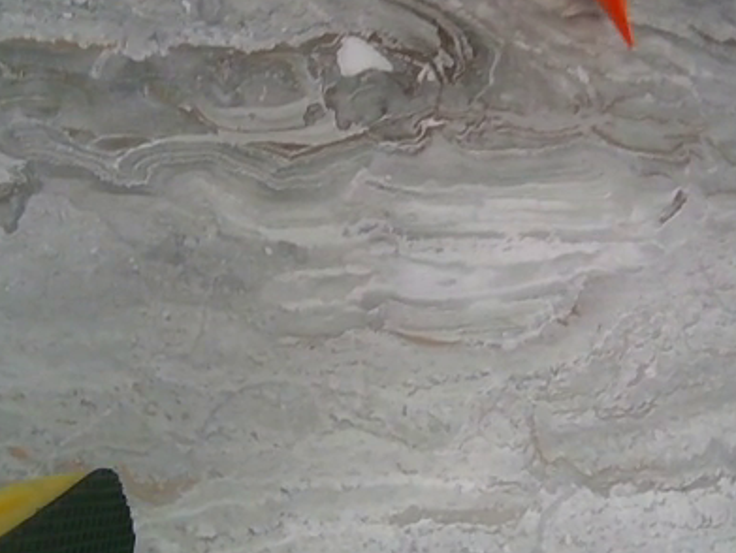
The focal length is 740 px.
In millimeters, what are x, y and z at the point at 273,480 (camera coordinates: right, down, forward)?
(-27, 59, 224)

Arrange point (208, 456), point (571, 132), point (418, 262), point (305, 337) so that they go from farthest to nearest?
1. point (571, 132)
2. point (418, 262)
3. point (305, 337)
4. point (208, 456)

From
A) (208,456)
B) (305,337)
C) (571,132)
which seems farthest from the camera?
(571,132)

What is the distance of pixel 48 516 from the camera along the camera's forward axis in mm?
83

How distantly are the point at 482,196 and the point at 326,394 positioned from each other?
3.85 inches

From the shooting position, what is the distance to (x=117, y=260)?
9.14 inches

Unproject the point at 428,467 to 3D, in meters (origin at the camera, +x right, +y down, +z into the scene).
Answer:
(0.020, 0.061, 0.238)

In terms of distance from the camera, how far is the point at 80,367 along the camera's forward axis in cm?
21.9

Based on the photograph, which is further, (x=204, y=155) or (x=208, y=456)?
(x=204, y=155)

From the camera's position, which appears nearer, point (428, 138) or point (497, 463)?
point (497, 463)

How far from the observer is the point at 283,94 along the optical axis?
0.269m

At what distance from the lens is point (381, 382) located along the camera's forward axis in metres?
0.243

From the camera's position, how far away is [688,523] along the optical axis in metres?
0.259

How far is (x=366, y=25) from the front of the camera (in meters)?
0.291

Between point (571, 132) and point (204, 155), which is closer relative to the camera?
point (204, 155)

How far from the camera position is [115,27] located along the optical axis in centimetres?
25.8

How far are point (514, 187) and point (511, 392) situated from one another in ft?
0.269

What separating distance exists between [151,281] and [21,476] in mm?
62

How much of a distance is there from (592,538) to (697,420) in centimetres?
6.8

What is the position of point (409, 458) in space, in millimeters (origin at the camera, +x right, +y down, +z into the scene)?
(14, 57, 238)

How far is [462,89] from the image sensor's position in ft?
0.968

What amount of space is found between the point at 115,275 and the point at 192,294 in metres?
0.022
